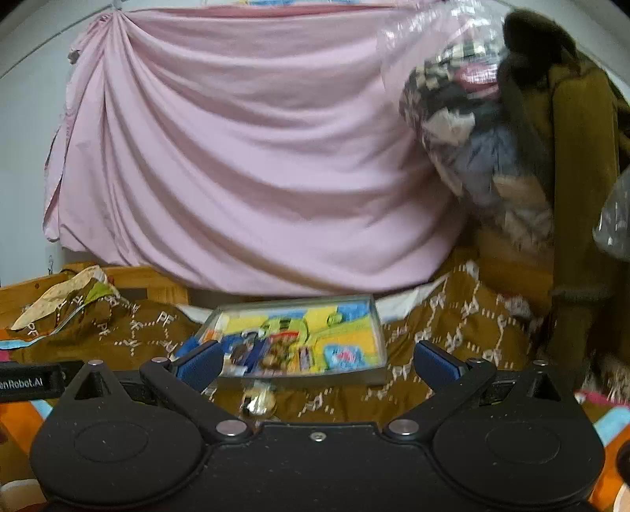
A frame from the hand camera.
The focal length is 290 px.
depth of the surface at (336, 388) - 41.4 centimetres
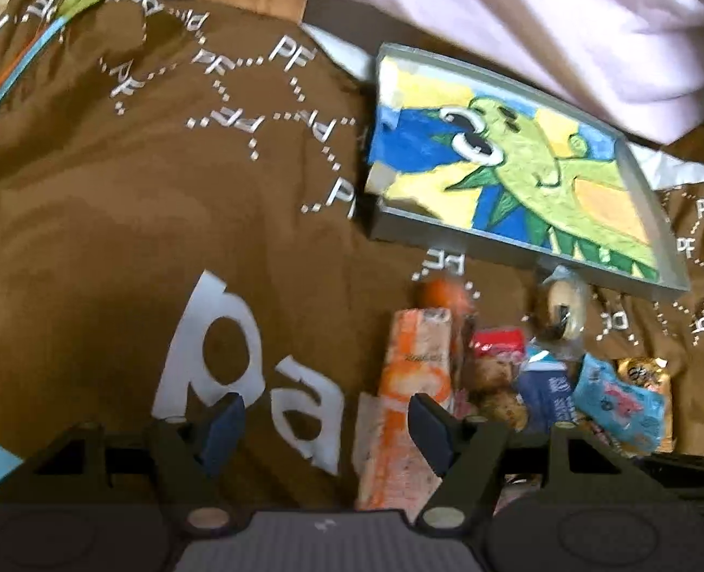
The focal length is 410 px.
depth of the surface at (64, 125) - 17.3 centimetres
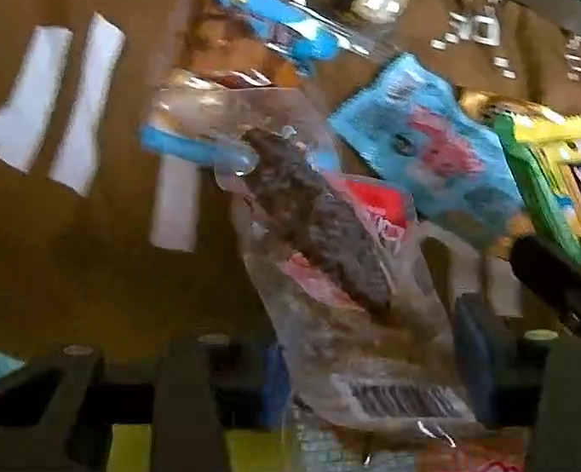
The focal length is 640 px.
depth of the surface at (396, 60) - 30.0 centimetres
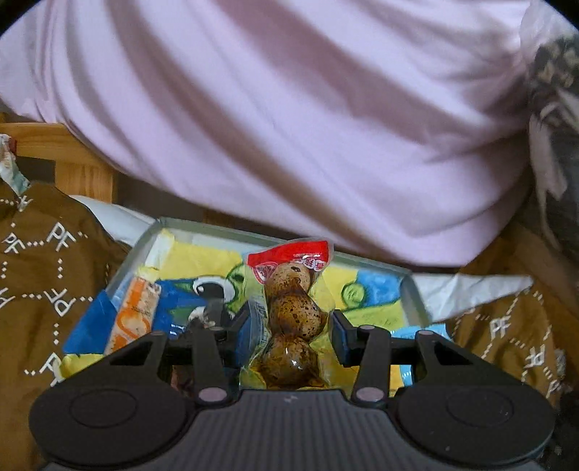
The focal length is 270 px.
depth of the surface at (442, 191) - 36.3 centimetres
